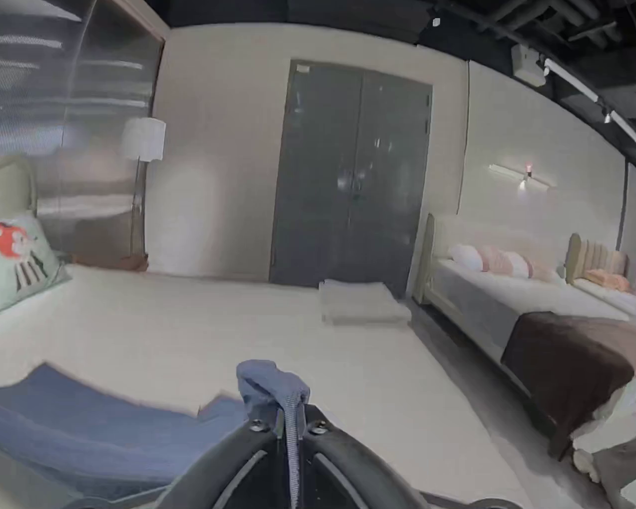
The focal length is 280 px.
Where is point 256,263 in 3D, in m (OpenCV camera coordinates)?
(-0.607, 0.090, 2.773)

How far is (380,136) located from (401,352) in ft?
7.81

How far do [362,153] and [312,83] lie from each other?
85.0 cm

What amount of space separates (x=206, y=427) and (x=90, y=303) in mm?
748

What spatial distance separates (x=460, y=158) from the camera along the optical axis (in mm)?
2688

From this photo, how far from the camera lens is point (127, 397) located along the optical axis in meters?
0.42

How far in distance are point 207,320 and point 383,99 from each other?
104.61 inches

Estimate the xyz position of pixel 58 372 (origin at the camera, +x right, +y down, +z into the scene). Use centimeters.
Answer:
(-55.6, 23.7, 39.5)

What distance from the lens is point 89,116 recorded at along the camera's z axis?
149.1 centimetres

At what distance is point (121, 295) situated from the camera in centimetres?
87.2

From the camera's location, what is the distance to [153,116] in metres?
2.39

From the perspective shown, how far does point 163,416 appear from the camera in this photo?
36.4 centimetres

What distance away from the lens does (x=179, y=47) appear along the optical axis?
2271mm

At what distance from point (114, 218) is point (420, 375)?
8.214 ft

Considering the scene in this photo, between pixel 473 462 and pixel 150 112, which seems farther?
pixel 150 112

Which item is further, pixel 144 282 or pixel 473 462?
pixel 144 282

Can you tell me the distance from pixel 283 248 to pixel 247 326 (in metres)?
1.99

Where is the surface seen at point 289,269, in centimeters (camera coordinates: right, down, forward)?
(-28.1, 15.3, 281.5)

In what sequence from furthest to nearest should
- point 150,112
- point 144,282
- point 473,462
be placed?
1. point 150,112
2. point 144,282
3. point 473,462

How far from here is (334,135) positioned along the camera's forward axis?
8.500 ft

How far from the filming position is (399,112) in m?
2.58

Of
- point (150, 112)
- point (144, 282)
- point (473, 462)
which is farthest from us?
point (150, 112)

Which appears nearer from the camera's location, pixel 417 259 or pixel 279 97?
pixel 279 97
